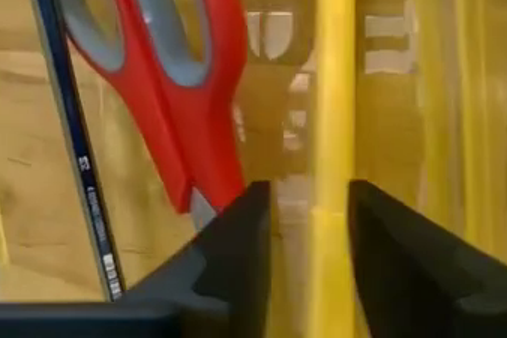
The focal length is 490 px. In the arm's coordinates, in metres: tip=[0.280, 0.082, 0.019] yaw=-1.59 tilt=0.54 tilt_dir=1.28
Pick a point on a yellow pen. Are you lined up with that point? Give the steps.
Yellow pen: pixel (327, 116)
Going straight down, the gripper lands at: (329, 188)
Error right in the image ≈ -0.003 m
Error up in the image ≈ 0.016 m
Image right, in the arm's axes = (cos(yaw), sin(yaw)) = (cos(-1.59), sin(-1.59)) = (-0.019, -1.000)
Image up, in the arm's axes = (-sin(yaw), cos(yaw)) = (1.000, -0.019)
Move = error right * image right + error up * image up = -0.003 * (-0.019, -1.000) + 0.016 * (1.000, -0.019) = (0.016, 0.003) m
Target = tip + move = (0.280, 0.082) + (0.016, 0.003) = (0.296, 0.085) m
Distance to move = sqrt(0.016^2 + 0.003^2) = 0.016 m
Lined up (within 0.02 m)? 0.016 < 0.02, so yes
